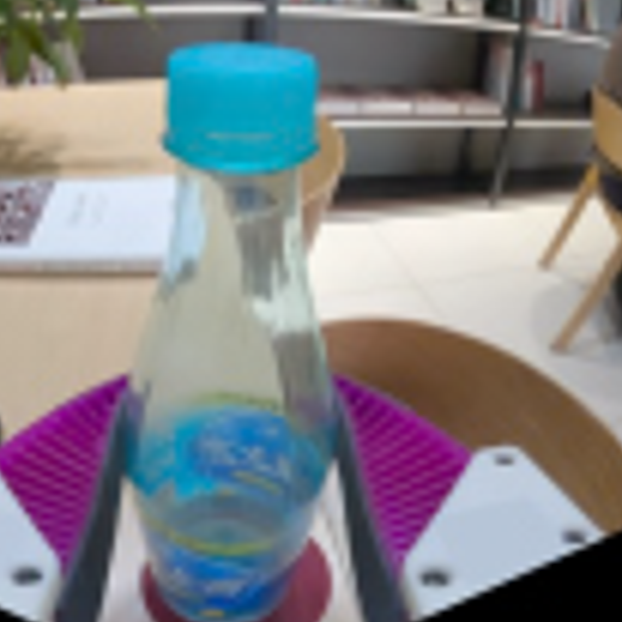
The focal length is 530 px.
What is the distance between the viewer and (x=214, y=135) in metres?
0.087

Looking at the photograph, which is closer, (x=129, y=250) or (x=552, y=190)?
(x=129, y=250)

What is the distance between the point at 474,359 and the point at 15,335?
350 millimetres

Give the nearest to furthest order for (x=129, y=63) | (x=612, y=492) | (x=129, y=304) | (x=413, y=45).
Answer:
(x=612, y=492)
(x=129, y=304)
(x=129, y=63)
(x=413, y=45)

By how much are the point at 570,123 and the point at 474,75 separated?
521 mm

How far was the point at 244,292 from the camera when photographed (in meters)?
0.110

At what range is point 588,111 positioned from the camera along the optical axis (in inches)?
90.43

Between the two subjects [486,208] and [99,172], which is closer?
[99,172]

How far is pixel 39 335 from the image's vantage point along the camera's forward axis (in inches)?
13.59

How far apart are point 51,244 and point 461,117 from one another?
189.8 centimetres

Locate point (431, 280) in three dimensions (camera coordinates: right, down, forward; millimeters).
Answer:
(425, -91, 1831)

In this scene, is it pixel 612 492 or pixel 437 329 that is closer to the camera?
pixel 612 492

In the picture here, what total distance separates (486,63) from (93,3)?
1691 millimetres

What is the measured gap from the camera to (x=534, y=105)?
2.163 metres

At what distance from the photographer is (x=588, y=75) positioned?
2.384m

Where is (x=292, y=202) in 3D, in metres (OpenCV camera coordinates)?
(-0.004, -0.022, 0.106)

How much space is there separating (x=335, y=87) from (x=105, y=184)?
1.717 m

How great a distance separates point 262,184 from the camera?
9.7 centimetres

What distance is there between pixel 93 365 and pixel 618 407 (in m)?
1.423

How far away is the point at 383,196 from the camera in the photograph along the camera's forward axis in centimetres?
222.3

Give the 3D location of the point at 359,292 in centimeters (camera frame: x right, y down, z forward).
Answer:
(16.0, -5.6, 175.4)

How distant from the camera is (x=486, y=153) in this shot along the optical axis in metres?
2.443

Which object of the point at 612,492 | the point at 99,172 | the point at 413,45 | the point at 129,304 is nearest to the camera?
the point at 612,492
